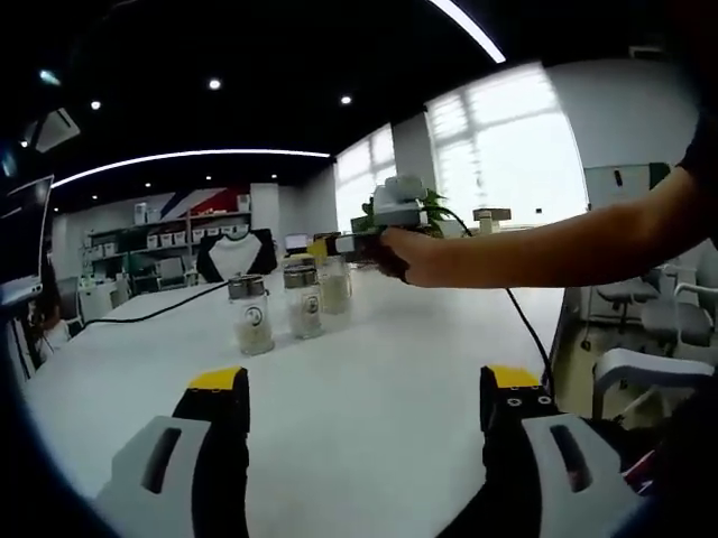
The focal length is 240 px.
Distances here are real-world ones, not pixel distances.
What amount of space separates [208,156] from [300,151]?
2.00 metres

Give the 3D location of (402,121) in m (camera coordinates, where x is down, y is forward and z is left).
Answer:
(-2.066, 2.847, -0.507)

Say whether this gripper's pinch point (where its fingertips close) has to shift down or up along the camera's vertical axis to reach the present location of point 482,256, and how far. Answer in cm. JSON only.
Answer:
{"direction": "up", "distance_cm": 6.3}

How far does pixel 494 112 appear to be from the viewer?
1855 mm

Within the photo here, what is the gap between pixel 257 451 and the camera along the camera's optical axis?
0.320 feet

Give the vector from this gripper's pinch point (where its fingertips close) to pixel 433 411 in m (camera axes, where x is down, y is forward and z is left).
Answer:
(0.046, 0.008, -0.048)

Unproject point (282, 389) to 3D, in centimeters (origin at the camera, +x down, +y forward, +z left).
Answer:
(10.2, 17.0, 7.1)

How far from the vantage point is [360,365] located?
0.683ft

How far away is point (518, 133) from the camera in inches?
67.69

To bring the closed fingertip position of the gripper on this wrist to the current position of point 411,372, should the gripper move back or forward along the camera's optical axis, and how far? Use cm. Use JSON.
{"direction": "forward", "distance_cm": 6.4}

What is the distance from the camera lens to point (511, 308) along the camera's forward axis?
0.31 m

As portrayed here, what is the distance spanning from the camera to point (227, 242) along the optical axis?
3.749 feet

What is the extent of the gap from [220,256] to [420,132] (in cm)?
272.8

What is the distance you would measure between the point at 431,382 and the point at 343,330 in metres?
0.16

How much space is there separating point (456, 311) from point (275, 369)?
267mm

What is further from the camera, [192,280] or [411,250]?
[192,280]

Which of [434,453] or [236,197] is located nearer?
[434,453]

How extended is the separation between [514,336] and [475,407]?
12.8cm

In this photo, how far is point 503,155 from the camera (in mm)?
1923

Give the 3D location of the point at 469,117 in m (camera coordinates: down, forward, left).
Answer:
(-1.722, 2.103, -1.179)

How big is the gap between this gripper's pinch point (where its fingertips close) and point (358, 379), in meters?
0.08

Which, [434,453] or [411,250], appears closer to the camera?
[434,453]

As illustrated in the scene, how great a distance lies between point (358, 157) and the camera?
379.3 cm

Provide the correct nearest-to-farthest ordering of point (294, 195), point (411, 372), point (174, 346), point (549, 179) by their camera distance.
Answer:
point (411, 372), point (174, 346), point (549, 179), point (294, 195)

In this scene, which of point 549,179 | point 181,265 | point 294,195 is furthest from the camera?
point 294,195

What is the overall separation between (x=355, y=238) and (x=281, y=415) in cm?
23.5

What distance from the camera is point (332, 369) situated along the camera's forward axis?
0.20m
